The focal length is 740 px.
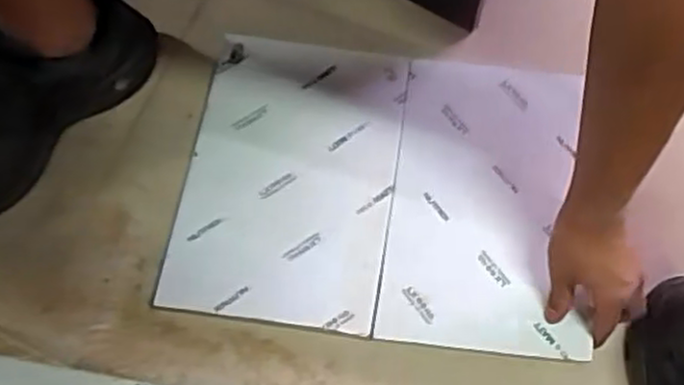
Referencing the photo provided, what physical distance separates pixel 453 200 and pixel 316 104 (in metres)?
0.17

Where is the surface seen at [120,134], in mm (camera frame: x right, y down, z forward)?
(-227, -60, 769)

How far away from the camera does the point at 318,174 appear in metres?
0.73

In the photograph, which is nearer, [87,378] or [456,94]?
[87,378]

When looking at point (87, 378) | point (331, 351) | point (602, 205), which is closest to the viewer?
point (87, 378)

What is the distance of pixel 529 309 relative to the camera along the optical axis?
2.190 feet

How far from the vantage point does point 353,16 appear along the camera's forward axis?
2.691ft

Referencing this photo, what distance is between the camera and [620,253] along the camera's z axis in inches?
23.23

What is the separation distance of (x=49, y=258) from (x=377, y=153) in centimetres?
33.6

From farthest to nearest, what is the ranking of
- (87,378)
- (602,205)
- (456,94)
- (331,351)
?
(456,94)
(331,351)
(602,205)
(87,378)

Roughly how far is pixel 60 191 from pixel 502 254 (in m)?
0.44

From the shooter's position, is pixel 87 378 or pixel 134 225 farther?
pixel 134 225

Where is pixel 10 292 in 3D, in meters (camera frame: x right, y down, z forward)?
(-0.318, 0.095, 0.725)

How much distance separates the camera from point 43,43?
0.65 m

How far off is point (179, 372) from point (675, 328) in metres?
0.44

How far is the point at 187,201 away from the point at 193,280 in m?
0.08

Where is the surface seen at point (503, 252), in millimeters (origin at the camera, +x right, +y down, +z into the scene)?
(154, 57, 692)

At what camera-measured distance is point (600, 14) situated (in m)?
0.45

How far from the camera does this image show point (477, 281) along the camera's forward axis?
684 millimetres

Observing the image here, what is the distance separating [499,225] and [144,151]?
36.6cm

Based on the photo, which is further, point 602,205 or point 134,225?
point 134,225

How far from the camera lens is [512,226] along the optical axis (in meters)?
0.70

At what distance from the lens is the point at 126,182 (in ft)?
2.47
